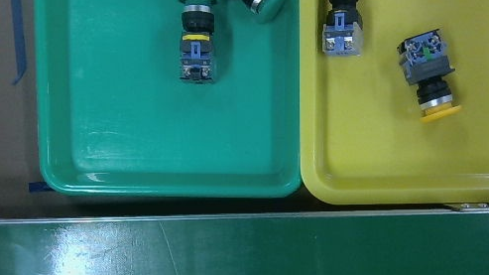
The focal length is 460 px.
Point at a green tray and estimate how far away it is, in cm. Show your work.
Location: (126, 130)
Edge pixels: (38, 77), (298, 77)
Size in the image = 298 − 38 = 260 px
Physical size ≈ 24.2 cm
Distance from the camera = focal length × physical size / size in the image = 460 × 24.2 / 260 = 42.8 cm
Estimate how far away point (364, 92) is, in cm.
44.6
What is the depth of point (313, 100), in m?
0.421
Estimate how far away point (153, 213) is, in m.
0.465
